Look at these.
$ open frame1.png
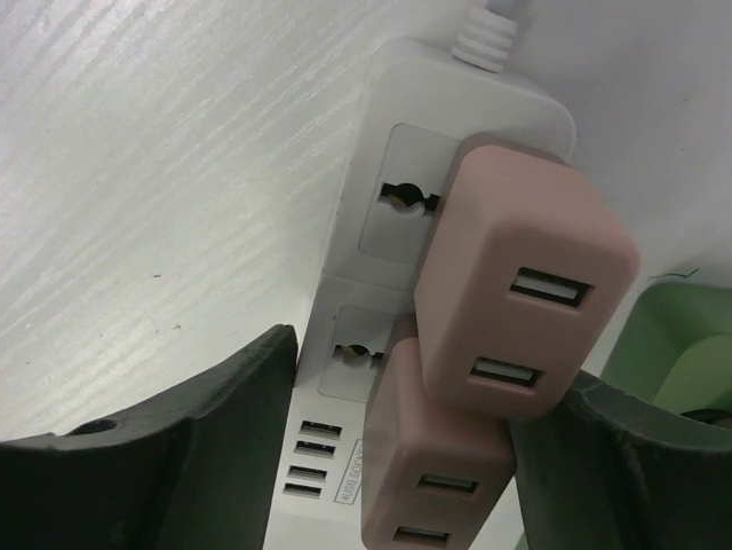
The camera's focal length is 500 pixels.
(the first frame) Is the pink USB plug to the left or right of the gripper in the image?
Right
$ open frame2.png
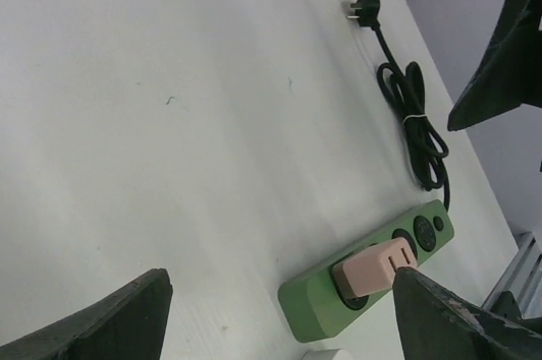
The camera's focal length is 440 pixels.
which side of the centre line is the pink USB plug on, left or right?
Right
